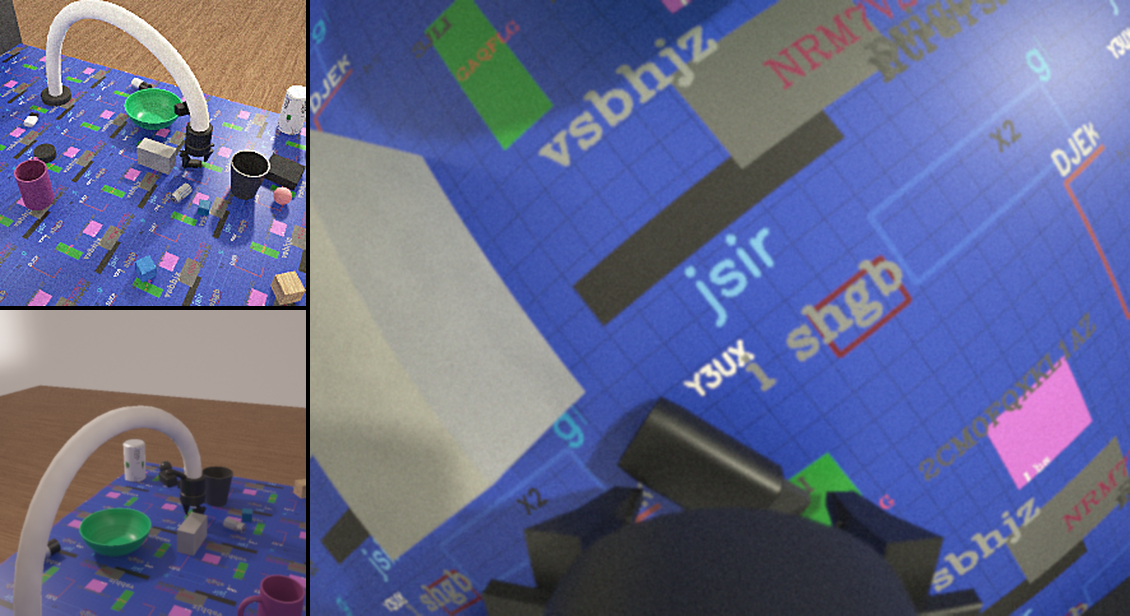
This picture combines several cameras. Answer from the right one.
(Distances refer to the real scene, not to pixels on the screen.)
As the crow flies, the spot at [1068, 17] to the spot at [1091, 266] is 0.08 meters.
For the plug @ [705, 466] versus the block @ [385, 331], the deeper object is the plug.
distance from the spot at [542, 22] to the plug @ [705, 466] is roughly 0.13 meters
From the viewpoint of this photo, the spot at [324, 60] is 0.12 meters away.
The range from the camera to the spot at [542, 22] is 0.11 meters.
